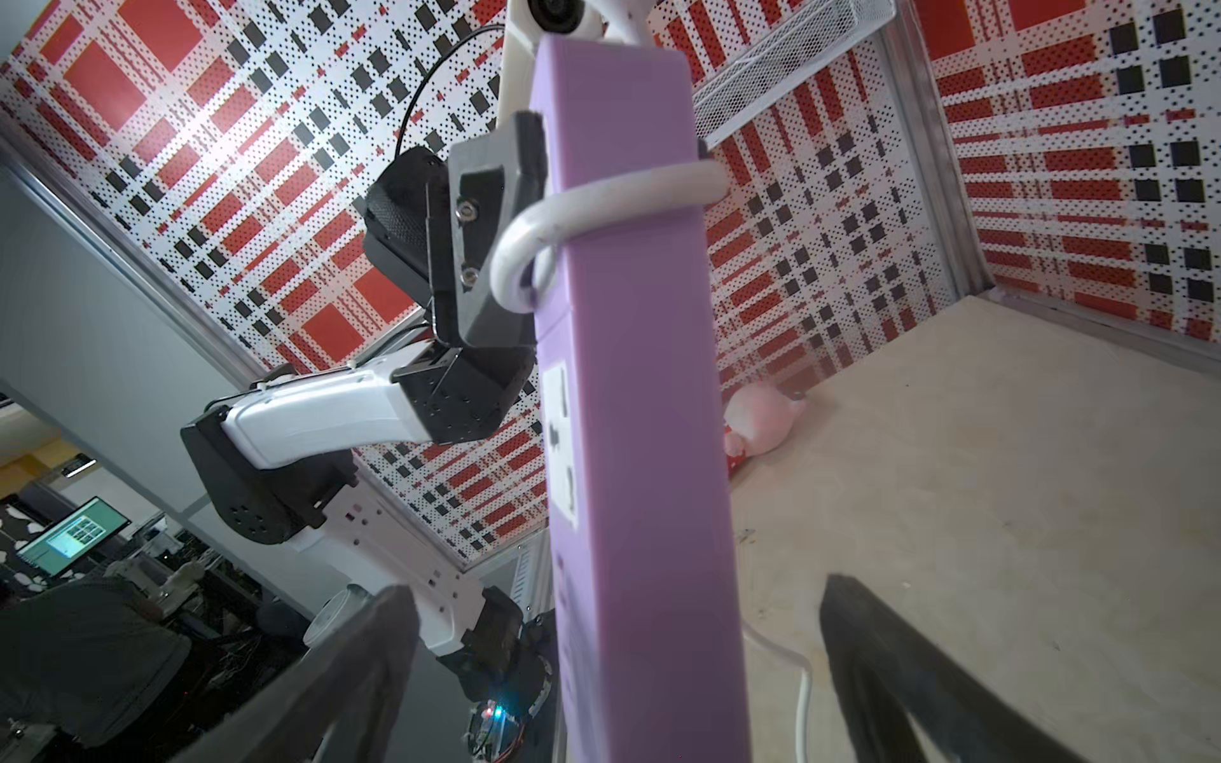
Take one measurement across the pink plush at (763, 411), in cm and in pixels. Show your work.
Physical size ≈ 10.2 cm
Edge pixels: (742, 455), (775, 387)
Apparent size = √((775 − 742)² + (455 − 387)²) = 76 px
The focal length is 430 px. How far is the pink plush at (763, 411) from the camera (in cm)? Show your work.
Distance = focal length × physical size / apparent size = 430 × 10.2 / 76 = 57.7 cm
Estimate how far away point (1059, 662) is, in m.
0.30
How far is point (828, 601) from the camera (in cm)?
9.5
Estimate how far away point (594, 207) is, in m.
0.08
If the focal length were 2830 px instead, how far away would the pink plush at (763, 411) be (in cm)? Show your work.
Distance = focal length × physical size / apparent size = 2830 × 10.2 / 76 = 379.8 cm
